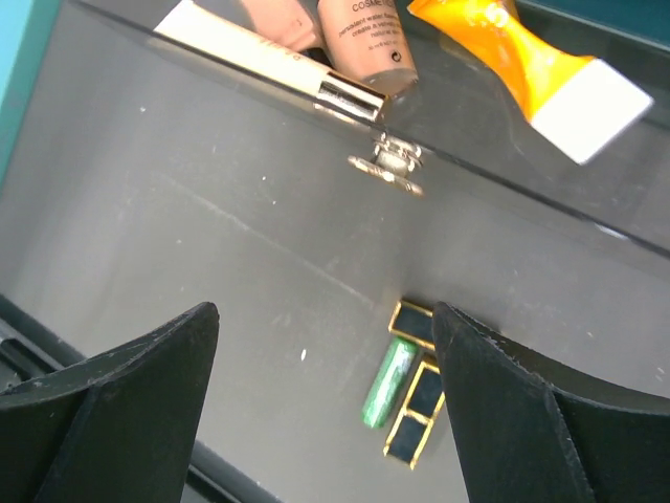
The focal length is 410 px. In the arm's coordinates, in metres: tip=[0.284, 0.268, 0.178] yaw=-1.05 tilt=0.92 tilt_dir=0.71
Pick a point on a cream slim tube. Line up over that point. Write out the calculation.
Cream slim tube: pixel (251, 46)
Going straight down, the gripper lands at: (380, 286)
Error right in the picture ≈ -0.044 m
Error up in the picture ≈ 0.120 m
Picture right, in the arm's axes = (cos(yaw), sin(yaw)) = (cos(-1.05), sin(-1.05)) = (0.498, -0.867)
Picture up, in the arm's axes = (-sin(yaw), cos(yaw)) = (0.867, 0.498)
Move = error right · picture right + error up · picture up = -0.044 · (0.498, -0.867) + 0.120 · (0.867, 0.498) = (0.082, 0.098) m
Goal = tip + move = (0.284, 0.268) + (0.082, 0.098) = (0.366, 0.366) m
Distance to move = √(0.082² + 0.098²) = 0.128 m
Lined up before moving (within 0.02 m)? 0.128 ≥ 0.02, so no
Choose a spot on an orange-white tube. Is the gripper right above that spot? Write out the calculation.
Orange-white tube: pixel (523, 63)
Going straight down, the gripper lands at: (380, 286)
Error right in the picture ≈ 0.077 m
Error up in the picture ≈ 0.101 m
Picture right, in the arm's axes = (cos(yaw), sin(yaw)) = (cos(-1.05), sin(-1.05)) = (0.498, -0.867)
Picture up, in the arm's axes = (-sin(yaw), cos(yaw)) = (0.867, 0.498)
Move = error right · picture right + error up · picture up = 0.077 · (0.498, -0.867) + 0.101 · (0.867, 0.498) = (0.126, -0.016) m
Goal = tip + move = (0.284, 0.268) + (0.126, -0.016) = (0.410, 0.252) m
Distance to move = √(0.126² + (-0.016)²) = 0.127 m
Lined up (within 0.02 m)? 0.127 ≥ 0.02, so no
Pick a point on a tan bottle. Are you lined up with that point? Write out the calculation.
Tan bottle: pixel (361, 37)
Going straight down, the gripper lands at: (380, 286)
Error right in the picture ≈ 0.008 m, after correcting for the viewing angle (in raw pixels, the point is left of the landing spot)
Error up in the picture ≈ 0.120 m
Picture right, in the arm's axes = (cos(yaw), sin(yaw)) = (cos(-1.05), sin(-1.05)) = (0.498, -0.867)
Picture up, in the arm's axes = (-sin(yaw), cos(yaw)) = (0.867, 0.498)
Move = error right · picture right + error up · picture up = 0.008 · (0.498, -0.867) + 0.120 · (0.867, 0.498) = (0.108, 0.053) m
Goal = tip + move = (0.284, 0.268) + (0.108, 0.053) = (0.392, 0.321) m
Distance to move = √(0.108² + 0.053²) = 0.120 m
Lined up (within 0.02 m)? 0.120 ≥ 0.02, so no
